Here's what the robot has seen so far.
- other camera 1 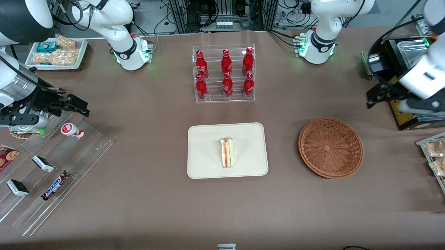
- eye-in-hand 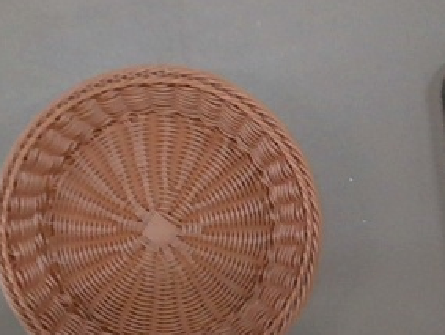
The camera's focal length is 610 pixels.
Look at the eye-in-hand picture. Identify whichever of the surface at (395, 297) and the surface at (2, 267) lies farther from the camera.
The surface at (395, 297).
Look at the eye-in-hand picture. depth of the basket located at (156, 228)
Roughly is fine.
Approx. 579 mm.
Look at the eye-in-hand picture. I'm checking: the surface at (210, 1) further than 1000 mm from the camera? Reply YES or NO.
NO.
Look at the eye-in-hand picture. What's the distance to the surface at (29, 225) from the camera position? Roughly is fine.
Approx. 548 mm.
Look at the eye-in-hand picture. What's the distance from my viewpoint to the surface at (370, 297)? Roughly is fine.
Approx. 608 mm.
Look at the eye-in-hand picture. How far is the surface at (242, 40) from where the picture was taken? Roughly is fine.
Approx. 592 mm.
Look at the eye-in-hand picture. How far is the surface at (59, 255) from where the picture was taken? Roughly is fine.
Approx. 569 mm.
